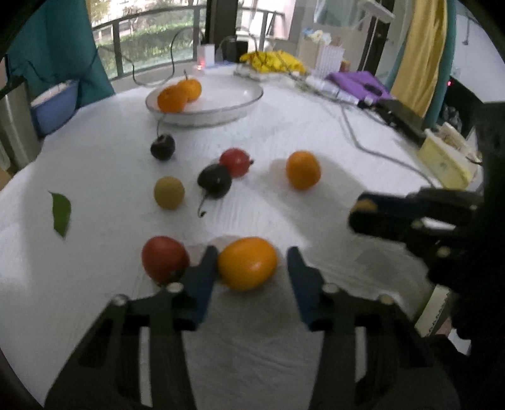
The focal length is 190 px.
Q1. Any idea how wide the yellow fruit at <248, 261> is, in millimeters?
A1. 34 millimeters

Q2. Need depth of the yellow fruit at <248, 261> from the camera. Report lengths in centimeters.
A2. 9.8 centimeters

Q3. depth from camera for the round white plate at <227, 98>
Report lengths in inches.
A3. 11.0 inches

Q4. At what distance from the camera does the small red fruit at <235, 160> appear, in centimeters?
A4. 16.3 centimeters

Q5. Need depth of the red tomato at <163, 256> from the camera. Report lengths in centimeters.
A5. 9.9 centimeters

